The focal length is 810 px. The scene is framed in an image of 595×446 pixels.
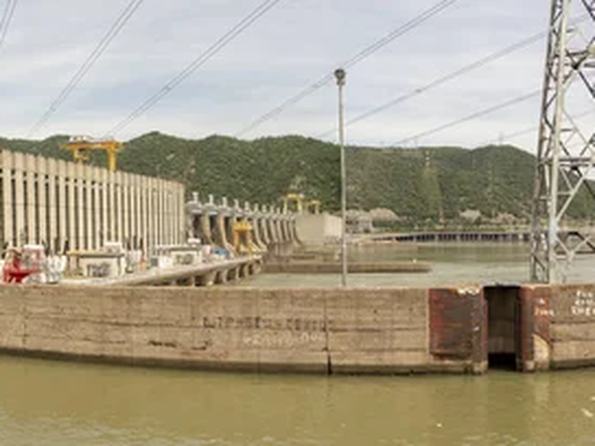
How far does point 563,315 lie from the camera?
77.6 feet

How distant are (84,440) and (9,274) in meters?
17.0

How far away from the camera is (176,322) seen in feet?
83.9

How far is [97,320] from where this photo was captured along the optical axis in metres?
26.8

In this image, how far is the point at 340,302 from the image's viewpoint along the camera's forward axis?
23.9 metres

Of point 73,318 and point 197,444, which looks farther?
point 73,318

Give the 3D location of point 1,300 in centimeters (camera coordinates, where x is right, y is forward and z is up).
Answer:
(-1019, 2903, -269)

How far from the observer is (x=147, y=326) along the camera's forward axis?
1022 inches

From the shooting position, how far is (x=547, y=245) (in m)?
29.9

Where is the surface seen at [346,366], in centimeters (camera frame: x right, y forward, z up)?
(148, 2393, -424)

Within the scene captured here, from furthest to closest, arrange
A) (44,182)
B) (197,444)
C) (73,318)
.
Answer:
1. (44,182)
2. (73,318)
3. (197,444)

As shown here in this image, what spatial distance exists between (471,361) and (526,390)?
205 cm

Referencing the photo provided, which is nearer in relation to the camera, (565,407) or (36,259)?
(565,407)

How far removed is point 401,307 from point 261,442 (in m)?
7.10

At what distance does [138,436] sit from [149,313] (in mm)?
7269

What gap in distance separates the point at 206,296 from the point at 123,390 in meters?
3.69

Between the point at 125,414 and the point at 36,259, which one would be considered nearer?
the point at 125,414

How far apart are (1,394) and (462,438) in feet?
43.3

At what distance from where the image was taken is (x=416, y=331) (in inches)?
929

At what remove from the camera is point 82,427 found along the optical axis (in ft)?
65.1

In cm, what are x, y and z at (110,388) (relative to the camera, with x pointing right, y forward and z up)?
(-530, 2370, -472)

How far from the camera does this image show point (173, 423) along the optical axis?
20025 mm

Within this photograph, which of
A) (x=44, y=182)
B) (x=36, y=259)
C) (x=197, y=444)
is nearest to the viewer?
(x=197, y=444)
